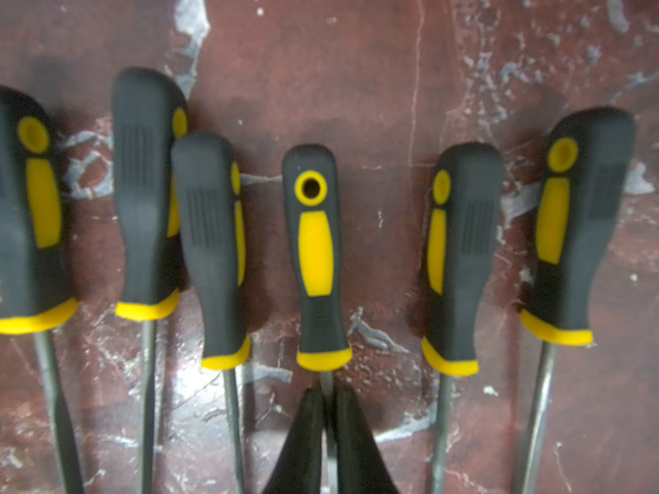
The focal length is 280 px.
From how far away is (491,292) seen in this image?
9.4 centimetres

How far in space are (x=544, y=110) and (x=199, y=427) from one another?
15.1 cm

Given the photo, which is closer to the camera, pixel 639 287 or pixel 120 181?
pixel 120 181

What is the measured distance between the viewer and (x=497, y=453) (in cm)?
10.4

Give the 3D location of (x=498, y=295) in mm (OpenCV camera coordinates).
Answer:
(57, 15, 94)

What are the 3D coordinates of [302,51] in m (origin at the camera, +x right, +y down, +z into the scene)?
(-0.008, -0.054, 0.081)

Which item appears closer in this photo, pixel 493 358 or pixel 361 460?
pixel 361 460

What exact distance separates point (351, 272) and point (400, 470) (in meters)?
0.07

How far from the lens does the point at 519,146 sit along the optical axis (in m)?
0.09

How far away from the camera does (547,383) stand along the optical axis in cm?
9.0

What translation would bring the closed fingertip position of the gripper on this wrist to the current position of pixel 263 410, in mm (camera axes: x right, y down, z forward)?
(-24, 4, 3)

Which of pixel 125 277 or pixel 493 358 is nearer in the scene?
pixel 125 277

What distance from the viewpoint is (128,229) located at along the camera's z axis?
0.243ft

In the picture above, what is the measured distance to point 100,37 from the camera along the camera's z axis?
0.08 meters

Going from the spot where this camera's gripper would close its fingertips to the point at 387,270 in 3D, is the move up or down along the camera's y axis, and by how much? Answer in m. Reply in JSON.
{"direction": "up", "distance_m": 0.042}

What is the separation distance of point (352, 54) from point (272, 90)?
26 mm

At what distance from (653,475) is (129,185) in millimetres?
202

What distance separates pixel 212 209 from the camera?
0.07 metres

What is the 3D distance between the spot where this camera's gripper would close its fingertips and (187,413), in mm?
51

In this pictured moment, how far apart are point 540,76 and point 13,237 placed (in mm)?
156

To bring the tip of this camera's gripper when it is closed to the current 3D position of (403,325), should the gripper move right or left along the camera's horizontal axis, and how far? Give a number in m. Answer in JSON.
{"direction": "right", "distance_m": 0.025}

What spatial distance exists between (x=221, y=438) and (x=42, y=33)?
131mm

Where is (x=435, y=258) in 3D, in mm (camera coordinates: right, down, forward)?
(31, 3, 80)

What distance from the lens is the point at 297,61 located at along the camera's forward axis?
0.08 meters

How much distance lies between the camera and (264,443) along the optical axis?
0.330ft
